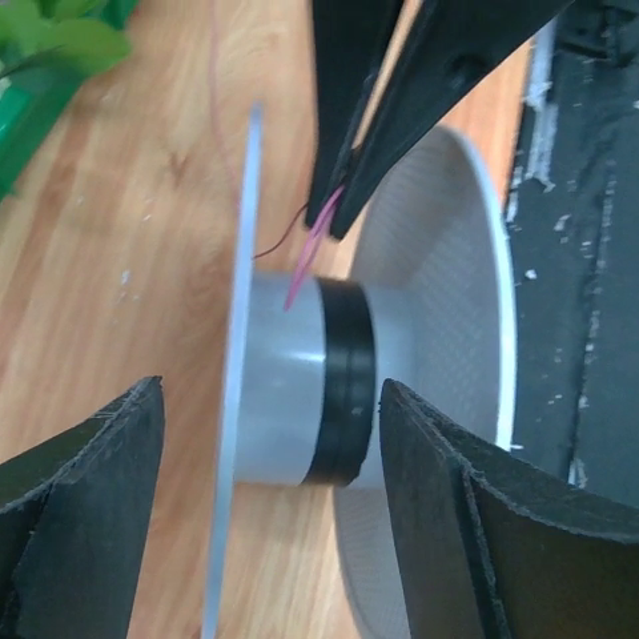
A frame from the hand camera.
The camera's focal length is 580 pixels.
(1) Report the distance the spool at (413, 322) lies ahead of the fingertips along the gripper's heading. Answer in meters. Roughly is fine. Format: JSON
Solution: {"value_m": 0.05}
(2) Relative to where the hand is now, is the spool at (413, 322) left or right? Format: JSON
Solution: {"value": "right"}
